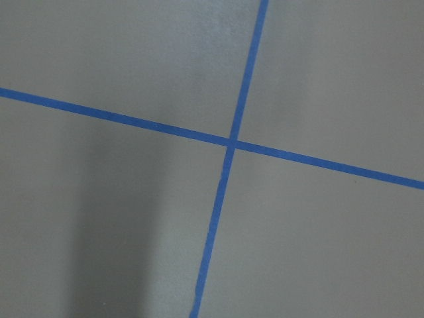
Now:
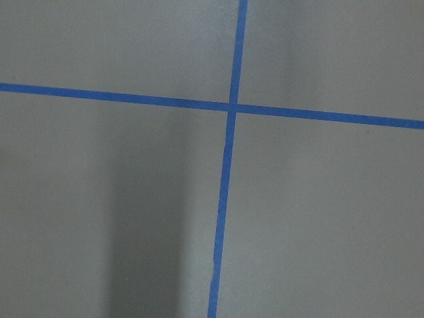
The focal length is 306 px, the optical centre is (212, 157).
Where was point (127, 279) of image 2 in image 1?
[106, 302]
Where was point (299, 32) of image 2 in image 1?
[303, 79]
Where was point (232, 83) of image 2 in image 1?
[234, 119]
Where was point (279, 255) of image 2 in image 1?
[260, 291]
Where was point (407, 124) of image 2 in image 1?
[390, 179]
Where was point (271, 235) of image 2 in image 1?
[255, 271]
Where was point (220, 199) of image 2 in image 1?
[209, 231]
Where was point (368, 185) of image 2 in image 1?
[349, 232]
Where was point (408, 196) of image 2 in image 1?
[384, 246]
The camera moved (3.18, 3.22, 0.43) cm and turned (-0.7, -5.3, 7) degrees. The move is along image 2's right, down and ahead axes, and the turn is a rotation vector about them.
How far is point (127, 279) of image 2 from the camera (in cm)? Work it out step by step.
In image 1: (106, 302)
Lens distortion: small
Without the rotation = (106, 302) rotated by (0.7, 5.3, -7) degrees = (155, 304)
Disparity in x = 155 − 127 = 28 px
Pixels from centre = 155 − 212 = -57 px
Depth = (focal length × move right − pixels from centre × move ahead) / disparity = (306 × 3.18 − (-57) × 0.43) / 28 = (973.08 − (-24.51)) / 28 = 997.59 / 28 = 35.6 cm
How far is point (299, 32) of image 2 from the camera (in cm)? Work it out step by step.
In image 1: (303, 79)
Lens distortion: small
Without the rotation = (303, 79) rotated by (0.7, 5.3, -7) degrees = (324, 60)
Disparity in y = 60 − 32 = 28 px
Pixels from centre = 60 − 157 = -97 px
Depth = (focal length × move down − pixels from centre × move ahead) / disparity = (306 × 3.22 − (-97) × 0.43) / 28 = (985.32 − (-41.71)) / 28 = 1027.03 / 28 = 36.7 cm
